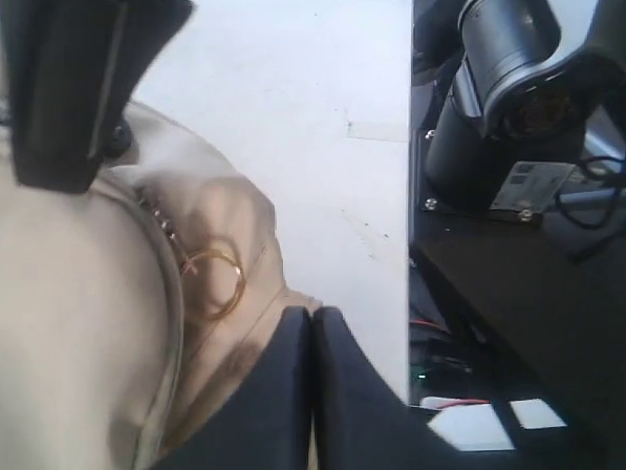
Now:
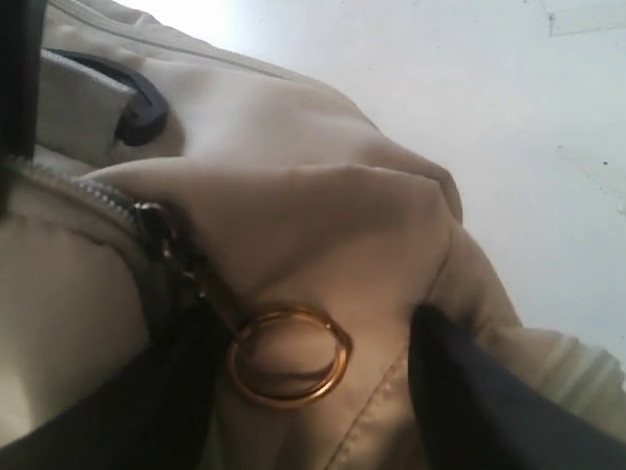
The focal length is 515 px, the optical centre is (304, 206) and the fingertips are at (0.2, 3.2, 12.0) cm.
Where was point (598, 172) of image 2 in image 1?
[361, 229]
